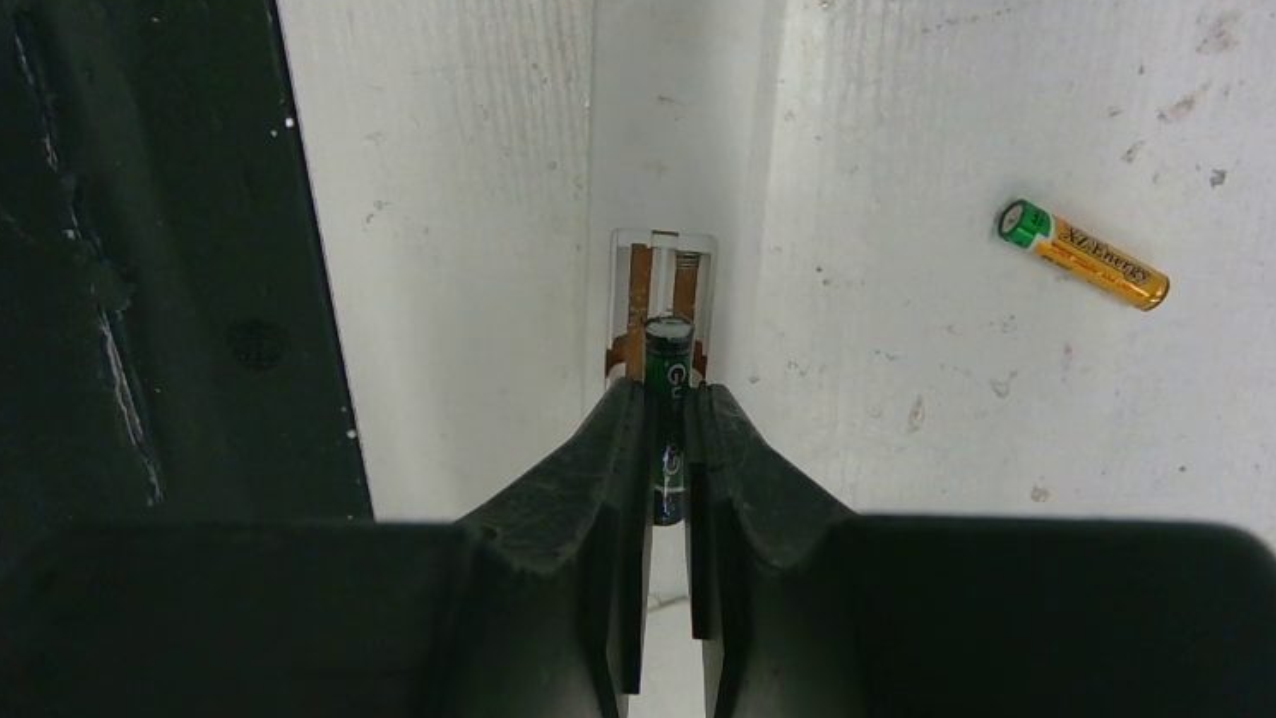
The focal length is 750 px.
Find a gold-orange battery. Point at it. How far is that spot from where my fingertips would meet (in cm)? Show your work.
Where the fingertips would meet: at (668, 400), depth ≈ 14.9 cm
Gold-orange battery: at (1038, 232), depth ≈ 17.3 cm
Ahead = object depth − fingertip depth = 17.3 − 14.9 = 2.4 cm
Right of the fingertips ≈ 8.6 cm
Down from the fingertips ≈ -3.6 cm
Distance = √(ahead² + right² + down²) = √(2.4² + 8.6² + (-3.6)²) = 9.6 cm
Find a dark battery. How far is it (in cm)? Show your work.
Position in the image: (670, 328)
Opposite edges: (668, 316), (668, 525)
Size in pixels = 525 − 316 = 209 px
Physical size ≈ 4.2 cm
Depth = focal length × physical size / size in pixels = 750 × 4.2 / 209 = 15.1 cm
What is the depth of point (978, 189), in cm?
18.0
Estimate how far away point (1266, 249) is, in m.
0.182
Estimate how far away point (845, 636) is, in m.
0.038
